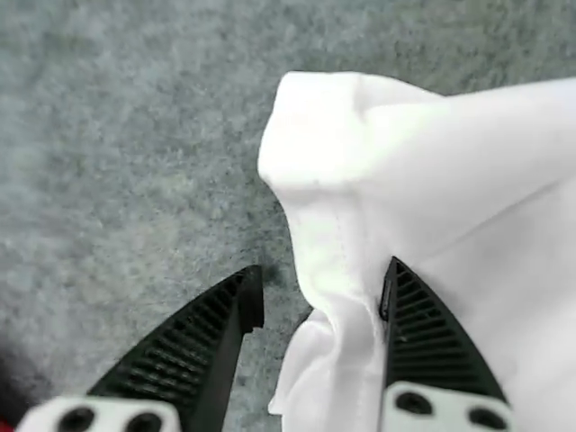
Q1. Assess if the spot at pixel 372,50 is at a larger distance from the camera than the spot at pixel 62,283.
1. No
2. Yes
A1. 1

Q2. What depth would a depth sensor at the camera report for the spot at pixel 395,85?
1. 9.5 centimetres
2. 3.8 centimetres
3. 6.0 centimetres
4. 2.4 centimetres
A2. 1

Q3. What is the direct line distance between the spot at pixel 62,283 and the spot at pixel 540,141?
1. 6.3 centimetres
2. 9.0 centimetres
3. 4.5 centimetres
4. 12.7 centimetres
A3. 4

